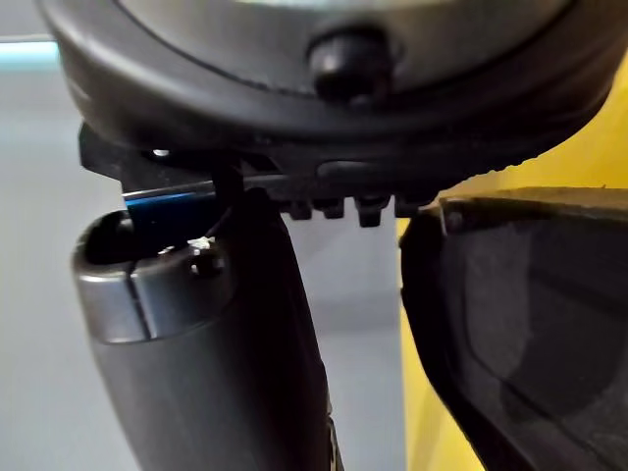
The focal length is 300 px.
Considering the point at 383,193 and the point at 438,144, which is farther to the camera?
the point at 383,193

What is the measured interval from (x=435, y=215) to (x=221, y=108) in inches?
4.48

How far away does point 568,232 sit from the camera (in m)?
0.080

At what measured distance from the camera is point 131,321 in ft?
0.179

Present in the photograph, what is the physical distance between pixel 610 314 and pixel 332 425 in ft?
0.292

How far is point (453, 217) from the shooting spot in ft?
0.413

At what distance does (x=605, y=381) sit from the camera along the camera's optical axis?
76mm

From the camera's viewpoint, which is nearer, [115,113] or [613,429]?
[115,113]

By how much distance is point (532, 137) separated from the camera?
0.212 ft

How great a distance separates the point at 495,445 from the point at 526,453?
0.012 metres

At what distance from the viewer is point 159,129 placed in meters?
0.058

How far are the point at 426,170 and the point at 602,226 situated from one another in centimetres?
4.4

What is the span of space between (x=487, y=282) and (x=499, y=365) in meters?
0.035

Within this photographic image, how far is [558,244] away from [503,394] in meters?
0.070

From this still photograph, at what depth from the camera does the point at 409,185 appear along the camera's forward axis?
3.46 inches

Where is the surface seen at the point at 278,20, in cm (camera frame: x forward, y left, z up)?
(4.5, 0.6, 3.4)

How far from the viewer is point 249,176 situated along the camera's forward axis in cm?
8.2

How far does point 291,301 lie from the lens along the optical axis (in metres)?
0.074

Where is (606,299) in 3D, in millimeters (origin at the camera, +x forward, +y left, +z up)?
(73, -71, -15)

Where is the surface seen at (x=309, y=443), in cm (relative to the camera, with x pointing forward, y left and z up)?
(8.0, 0.3, -5.5)

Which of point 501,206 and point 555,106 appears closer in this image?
point 555,106
